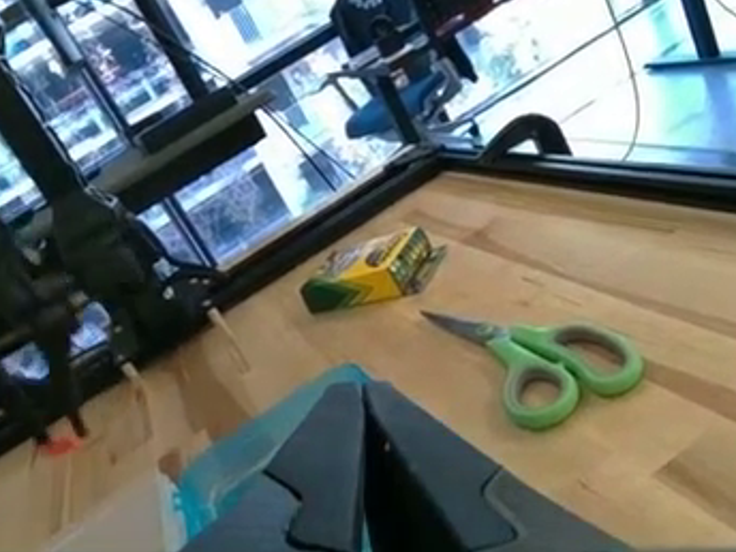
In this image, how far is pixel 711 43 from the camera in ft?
12.086

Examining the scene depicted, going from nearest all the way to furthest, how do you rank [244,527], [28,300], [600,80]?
[244,527]
[28,300]
[600,80]

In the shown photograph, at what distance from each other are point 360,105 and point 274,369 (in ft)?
10.011

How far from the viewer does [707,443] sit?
31.6 cm

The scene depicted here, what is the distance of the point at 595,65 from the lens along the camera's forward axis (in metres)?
3.868

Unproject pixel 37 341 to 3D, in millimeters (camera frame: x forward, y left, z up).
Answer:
(419, 209, -41)

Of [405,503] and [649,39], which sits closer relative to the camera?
[405,503]

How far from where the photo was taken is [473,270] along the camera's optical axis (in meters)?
0.572

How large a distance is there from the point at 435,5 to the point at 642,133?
1.268 m

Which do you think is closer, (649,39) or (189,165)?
(189,165)

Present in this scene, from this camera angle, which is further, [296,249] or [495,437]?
[296,249]

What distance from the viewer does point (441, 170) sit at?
2.798ft

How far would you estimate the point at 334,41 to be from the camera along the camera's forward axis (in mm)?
3532

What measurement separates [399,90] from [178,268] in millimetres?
2626

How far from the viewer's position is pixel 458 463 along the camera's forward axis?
0.078m

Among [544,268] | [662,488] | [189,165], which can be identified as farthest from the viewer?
[189,165]

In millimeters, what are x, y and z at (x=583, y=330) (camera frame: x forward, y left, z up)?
(423, -125, -33)

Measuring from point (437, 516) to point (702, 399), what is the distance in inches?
12.34

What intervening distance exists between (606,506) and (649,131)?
3.369 metres

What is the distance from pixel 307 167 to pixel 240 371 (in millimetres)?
3073

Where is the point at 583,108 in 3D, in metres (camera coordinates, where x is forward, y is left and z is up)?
(3.770, -1.108, 0.874)

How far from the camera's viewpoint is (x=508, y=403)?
0.393 m

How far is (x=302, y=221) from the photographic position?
85.7cm
